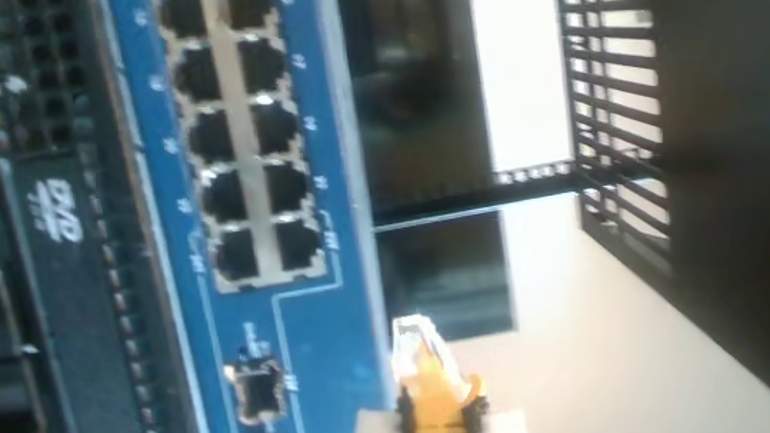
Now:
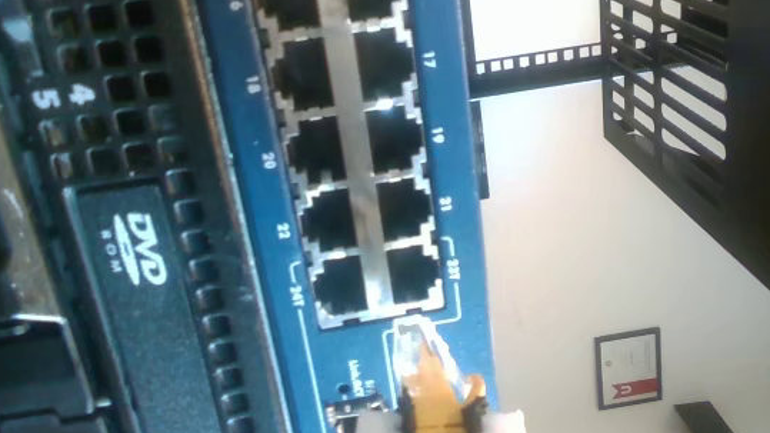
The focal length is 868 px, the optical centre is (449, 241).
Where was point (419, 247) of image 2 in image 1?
[300, 221]
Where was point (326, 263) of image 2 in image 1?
[222, 235]
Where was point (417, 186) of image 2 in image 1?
[296, 167]
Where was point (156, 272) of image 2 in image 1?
[71, 230]
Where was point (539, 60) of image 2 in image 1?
[534, 175]
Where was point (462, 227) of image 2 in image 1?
[337, 204]
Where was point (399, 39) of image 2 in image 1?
[273, 45]
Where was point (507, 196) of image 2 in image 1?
[537, 321]
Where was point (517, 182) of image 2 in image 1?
[543, 312]
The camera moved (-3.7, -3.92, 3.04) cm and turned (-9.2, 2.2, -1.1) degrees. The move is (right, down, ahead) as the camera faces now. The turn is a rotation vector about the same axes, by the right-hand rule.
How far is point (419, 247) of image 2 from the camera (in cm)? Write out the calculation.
Match in image 1: (300, 221)
Lens distortion: small
Without the rotation = (300, 221) rotated by (9.2, -2.2, 1.1) degrees = (264, 76)
Disparity in y = 76 - 247 = -171 px
Pixels from centre = 76 - 241 = -165 px
Depth = (focal length * move down - pixels from centre * move ahead) / disparity = (868 * (-3.92) - (-165) * 3.04) / (-171) = (-3402.56 - (-501.6)) / (-171) = -2900.96 / (-171) = 17.0 cm
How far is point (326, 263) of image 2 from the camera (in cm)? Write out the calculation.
Match in image 1: (222, 235)
Lens distortion: small
Without the rotation = (222, 235) rotated by (9.2, -2.2, 1.1) degrees = (184, 89)
Disparity in y = 89 - 263 = -174 px
Pixels from centre = 89 - 241 = -152 px
Depth = (focal length * move down - pixels from centre * move ahead) / disparity = (868 * (-3.92) - (-152) * 3.04) / (-174) = (-3402.56 - (-462.08)) / (-174) = -2940.48 / (-174) = 16.9 cm
